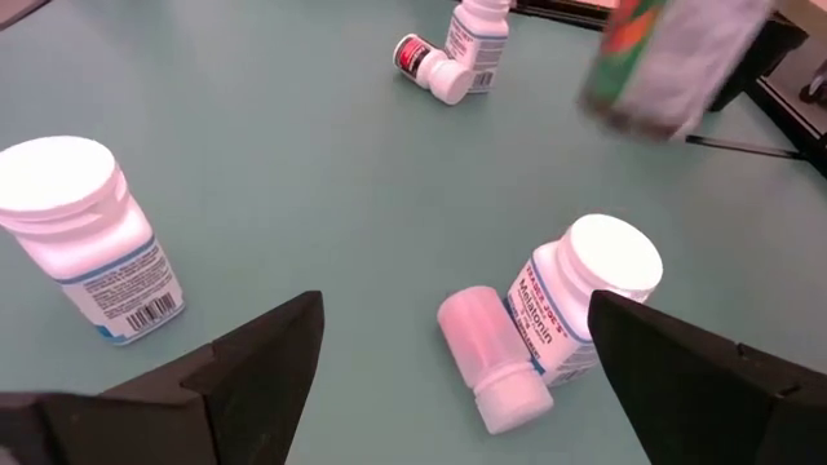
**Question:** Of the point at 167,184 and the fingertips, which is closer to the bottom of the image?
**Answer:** The fingertips.

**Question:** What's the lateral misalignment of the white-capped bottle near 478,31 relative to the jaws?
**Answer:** Right: 4.1 centimetres.

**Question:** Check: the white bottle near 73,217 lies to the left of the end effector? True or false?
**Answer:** True.

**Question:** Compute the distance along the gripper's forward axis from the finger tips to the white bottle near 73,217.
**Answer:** 3.9 centimetres.

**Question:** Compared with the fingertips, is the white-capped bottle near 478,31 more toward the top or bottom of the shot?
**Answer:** Top.

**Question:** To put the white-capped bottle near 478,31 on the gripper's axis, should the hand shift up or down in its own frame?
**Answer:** Up.

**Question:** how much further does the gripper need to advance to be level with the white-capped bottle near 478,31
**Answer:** 28.2 centimetres.

